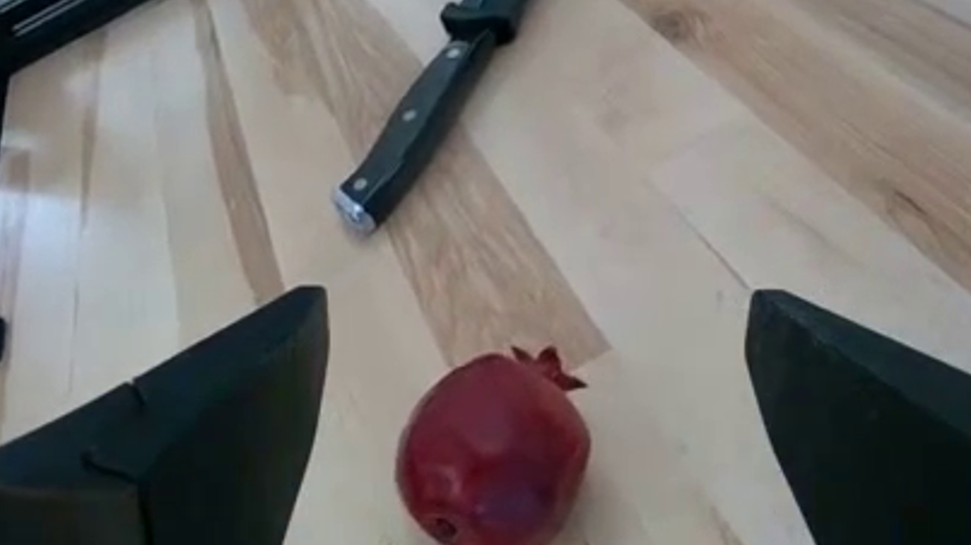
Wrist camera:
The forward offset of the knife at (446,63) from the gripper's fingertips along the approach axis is 227 mm.
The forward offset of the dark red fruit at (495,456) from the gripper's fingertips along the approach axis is 48 mm.
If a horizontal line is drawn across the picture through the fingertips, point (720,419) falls below it.
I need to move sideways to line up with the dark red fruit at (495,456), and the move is 5 mm left.
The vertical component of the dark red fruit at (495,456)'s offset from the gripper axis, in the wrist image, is 62 mm down.
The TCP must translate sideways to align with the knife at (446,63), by 20 mm left.
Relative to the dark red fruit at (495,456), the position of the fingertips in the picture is higher.
